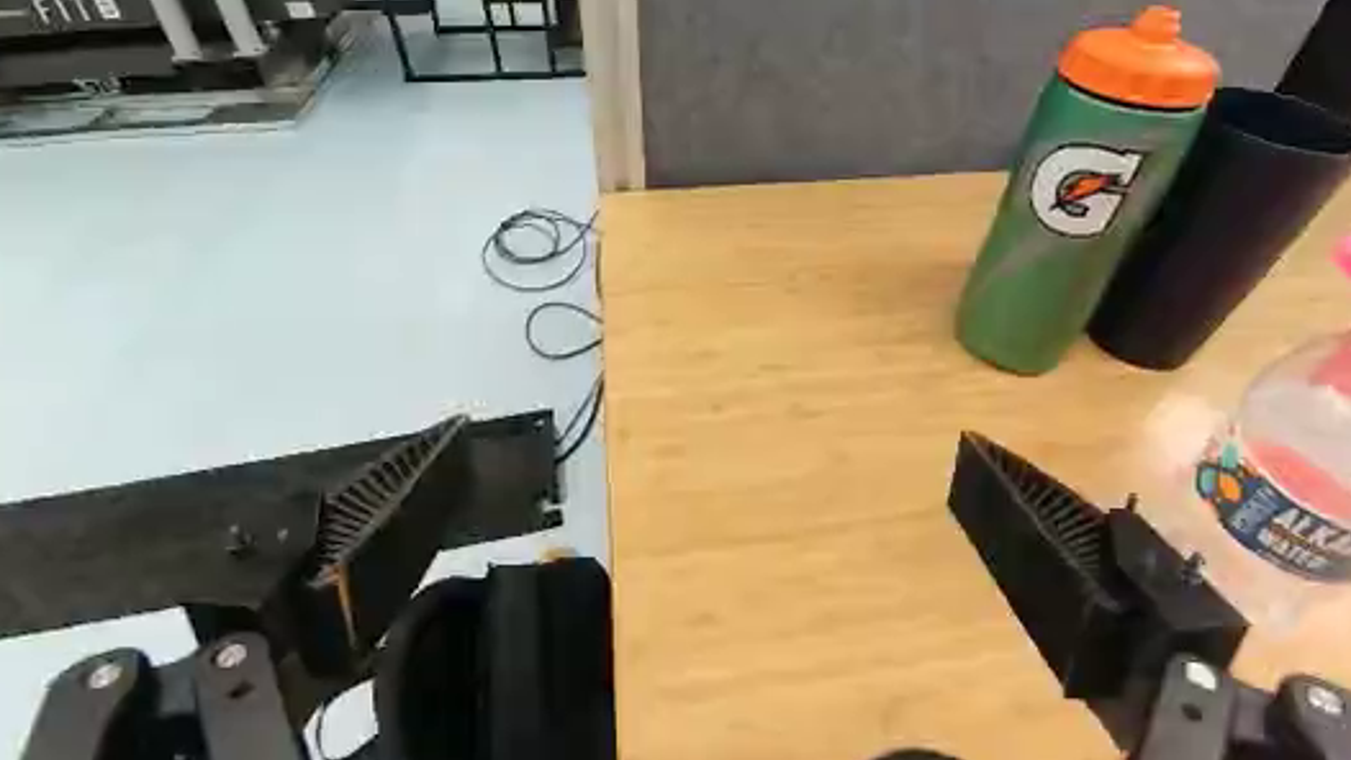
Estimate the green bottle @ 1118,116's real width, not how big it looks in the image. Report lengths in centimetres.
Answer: 7.5 cm
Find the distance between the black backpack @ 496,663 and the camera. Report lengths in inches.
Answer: 20.8 in
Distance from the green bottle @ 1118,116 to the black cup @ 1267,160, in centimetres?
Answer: 9.4 cm
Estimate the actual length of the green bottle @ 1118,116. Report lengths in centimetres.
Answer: 21.8 cm
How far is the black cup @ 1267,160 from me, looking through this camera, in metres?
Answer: 0.316 m
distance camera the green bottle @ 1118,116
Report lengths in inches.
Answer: 11.8 in
